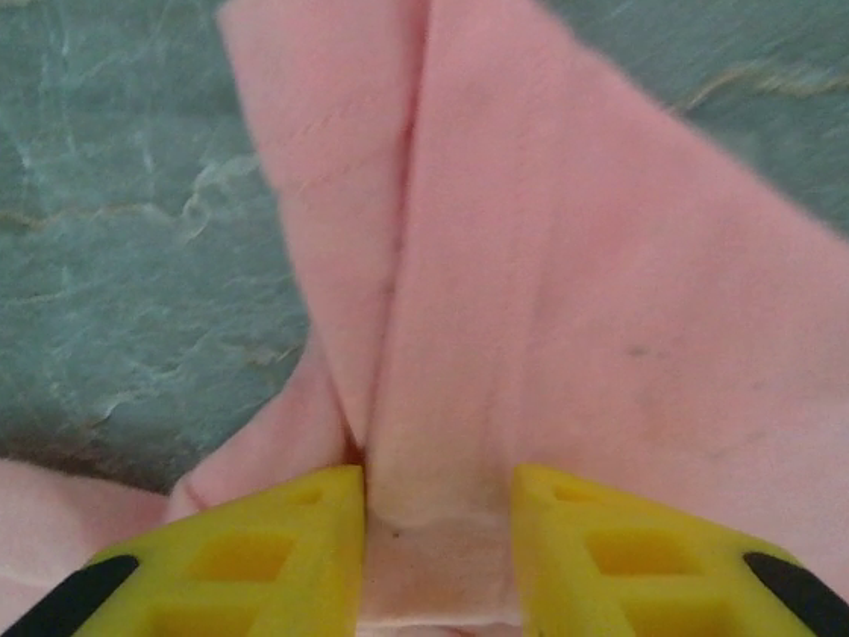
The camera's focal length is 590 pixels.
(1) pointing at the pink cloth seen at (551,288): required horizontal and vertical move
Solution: right 1.8 cm and up 2.9 cm
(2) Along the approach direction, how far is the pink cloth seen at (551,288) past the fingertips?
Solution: 1.3 cm
